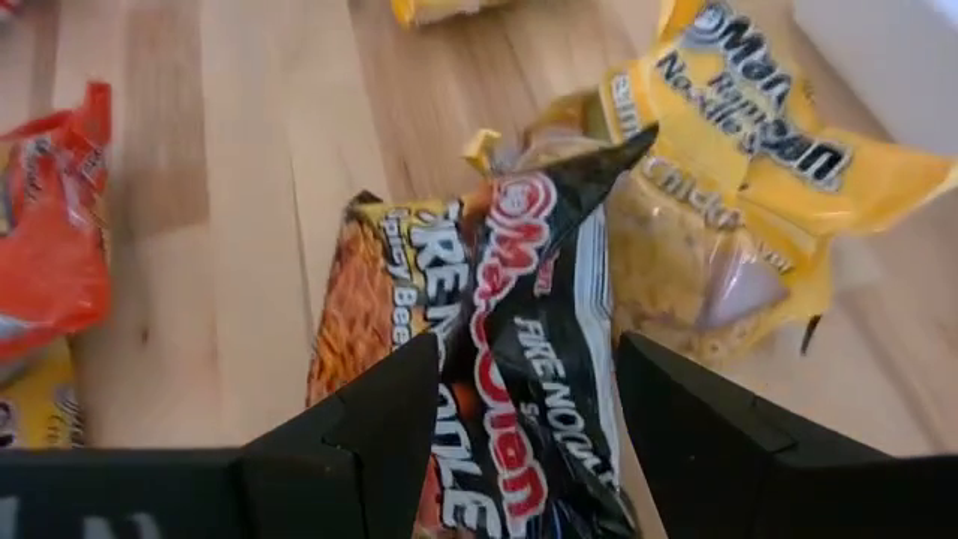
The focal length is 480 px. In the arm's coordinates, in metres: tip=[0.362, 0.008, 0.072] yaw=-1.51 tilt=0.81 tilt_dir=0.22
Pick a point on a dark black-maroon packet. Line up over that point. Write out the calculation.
Dark black-maroon packet: pixel (532, 337)
Spot straight below the gripper: (535, 369)
Gap right in the image ≈ -0.001 m
Gap up in the image ≈ 0.008 m
Image right, in the arm's axes = (cos(yaw), sin(yaw)) = (cos(-1.51), sin(-1.51)) = (0.061, -0.998)
Image up, in the arm's axes = (-sin(yaw), cos(yaw)) = (0.998, 0.061)
Move = gap right · image right + gap up · image up = -0.001 · (0.061, -0.998) + 0.008 · (0.998, 0.061) = (0.008, 0.001) m
Goal = tip + move = (0.362, 0.008) + (0.008, 0.001) = (0.370, 0.009) m
Length of the move = √(0.008² + 0.001²) = 0.008 m
Already lined up (within 0.02 m)? 0.008 < 0.02, so yes
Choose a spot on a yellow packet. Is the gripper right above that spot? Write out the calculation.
Yellow packet: pixel (734, 195)
Spot straight below the gripper: (535, 369)
Gap right in the image ≈ 0.064 m
Gap up in the image ≈ 0.057 m
Image right, in the arm's axes = (cos(yaw), sin(yaw)) = (cos(-1.51), sin(-1.51)) = (0.061, -0.998)
Image up, in the arm's axes = (-sin(yaw), cos(yaw)) = (0.998, 0.061)
Move = gap right · image right + gap up · image up = 0.064 · (0.061, -0.998) + 0.057 · (0.998, 0.061) = (0.061, -0.060) m
Goal = tip + move = (0.362, 0.008) + (0.061, -0.060) = (0.423, -0.052) m
Length of the move = √(0.061² + (-0.060)²) = 0.086 m
Lined up (within 0.02 m)? 0.086 ≥ 0.02, so no
